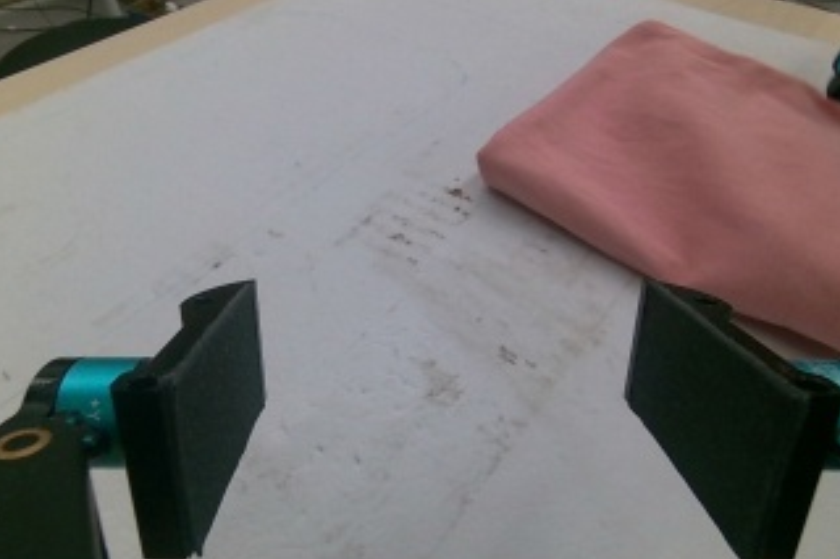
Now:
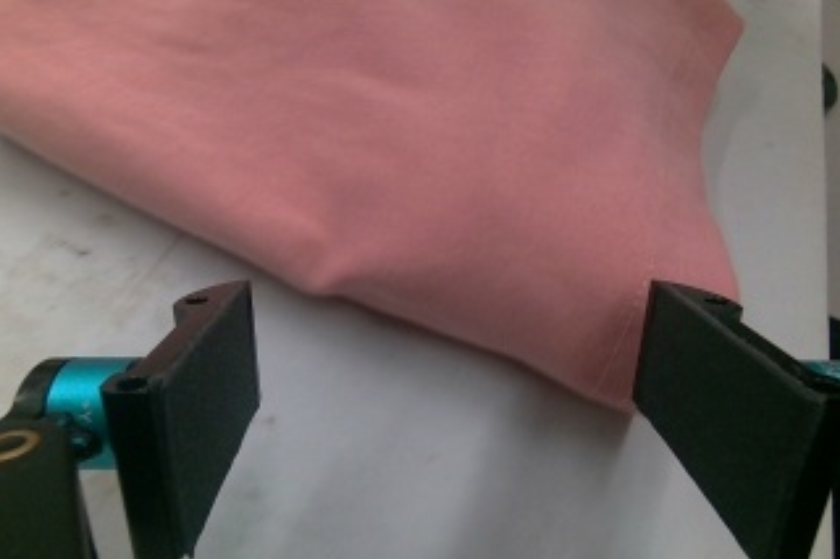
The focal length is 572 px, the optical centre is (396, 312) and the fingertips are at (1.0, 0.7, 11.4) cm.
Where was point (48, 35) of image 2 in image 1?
[539, 145]
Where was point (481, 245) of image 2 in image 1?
[774, 267]
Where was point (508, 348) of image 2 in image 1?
[790, 323]
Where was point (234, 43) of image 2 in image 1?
[628, 161]
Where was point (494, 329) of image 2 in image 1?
[784, 316]
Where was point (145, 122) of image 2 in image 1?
[590, 191]
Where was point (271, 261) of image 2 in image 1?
[655, 271]
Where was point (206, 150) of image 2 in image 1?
[619, 212]
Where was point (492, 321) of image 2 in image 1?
[784, 311]
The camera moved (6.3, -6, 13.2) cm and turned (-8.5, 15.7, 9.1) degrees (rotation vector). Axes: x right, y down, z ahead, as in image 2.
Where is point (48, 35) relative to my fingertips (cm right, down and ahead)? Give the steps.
Same point in image 1: (539, 145)
Lens distortion: small
With the camera's turn undone = (539, 145) rotated by (8.5, -15.7, -9.1) degrees = (347, 44)
Shift in x = 347 - 48 = 299 px
Pixels from centre = 347 - 396 = -49 px
Depth = (focal length × move right - pixels from centre × move ahead) / shift = (572 × 6.3 - (-49) × 13.2) / 299 = (3603.6 - (-646.8)) / 299 = 4250.4 / 299 = 14.2 cm
Right of the camera ≈ -8.8 cm
Down from the camera ≈ -7.0 cm
Offset = (right, down, depth) - fingertips = (-8.8, -7.0, 14.2) - (1.0, 0.7, 11.4) = (-9.8, -7.7, 2.8) cm
Would closing now pinch that exact spot? no
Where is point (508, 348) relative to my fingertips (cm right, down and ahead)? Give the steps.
Same point in image 1: (790, 323)
Lens distortion: small
With the camera's turn undone = (790, 323) rotated by (8.5, -15.7, -9.1) degrees = (587, 198)
Shift in y = 198 - 348 = -150 px
Pixels from centre = 198 - 312 = -114 px
Depth = (focal length × move down - pixels from centre × move ahead) / shift = (572 × (-6) - (-114) × 13.2) / (-150) = (-3432 - (-1504.8)) / (-150) = -1927.2 / (-150) = 12.8 cm
Right of the camera = (x - centre x) × depth / focal length = (508 - 396) × 12.8 / 572 = 2.5 cm
Down from the camera = (y - centre y) × depth / focal length = (348 - 312) × 12.8 / 572 = 0.8 cm
Offset = (right, down, depth) - fingertips = (2.5, 0.8, 12.8) - (1.0, 0.7, 11.4) = (1.5, 0.1, 1.4) cm
Would closing now pinch that exact spot? maybe
